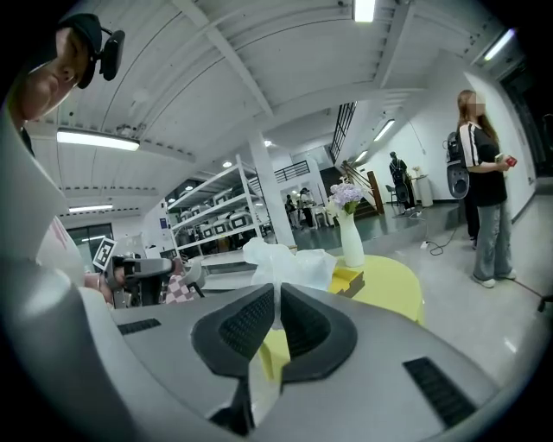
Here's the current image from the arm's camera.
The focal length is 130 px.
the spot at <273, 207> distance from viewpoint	2.13 meters
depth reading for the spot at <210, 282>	2.40 meters
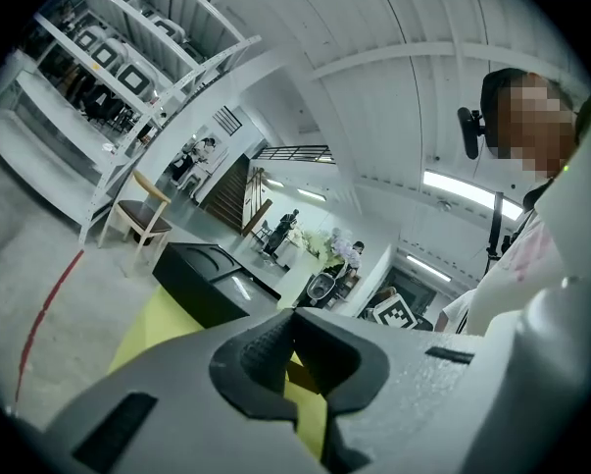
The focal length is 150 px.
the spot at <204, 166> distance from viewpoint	3.19 meters
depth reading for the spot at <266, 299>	0.37 meters
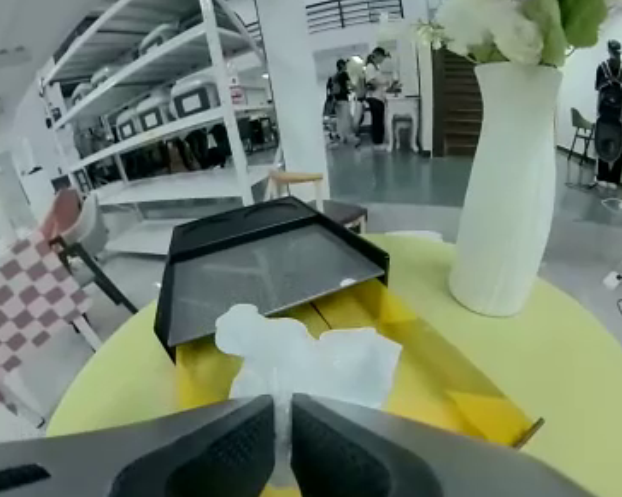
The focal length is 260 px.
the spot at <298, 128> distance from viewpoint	1.63 meters
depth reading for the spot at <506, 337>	0.22 meters
